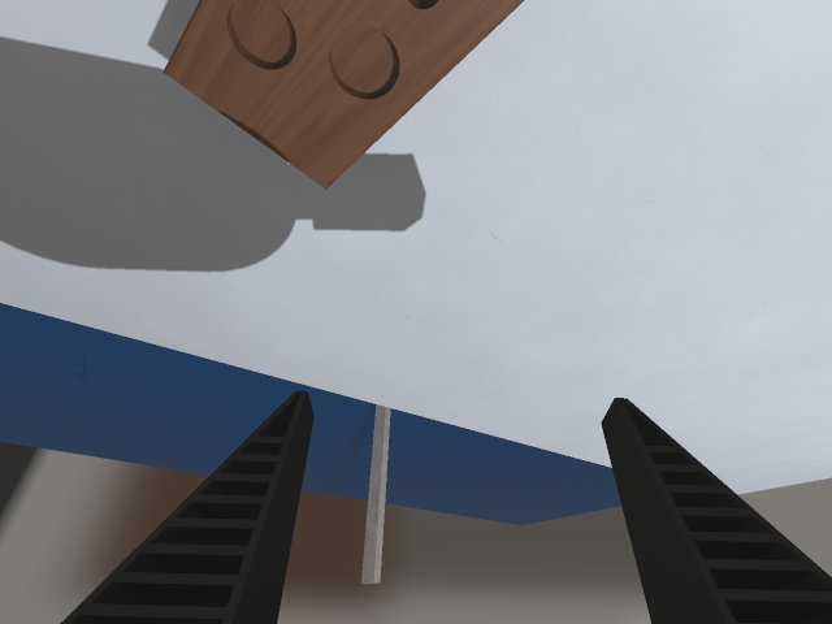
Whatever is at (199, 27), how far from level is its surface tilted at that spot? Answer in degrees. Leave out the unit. 0
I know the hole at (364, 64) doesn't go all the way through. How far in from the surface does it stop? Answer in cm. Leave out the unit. 0.3
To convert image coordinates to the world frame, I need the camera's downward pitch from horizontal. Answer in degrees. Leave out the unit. 36
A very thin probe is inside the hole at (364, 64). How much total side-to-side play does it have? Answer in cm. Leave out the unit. 1.9
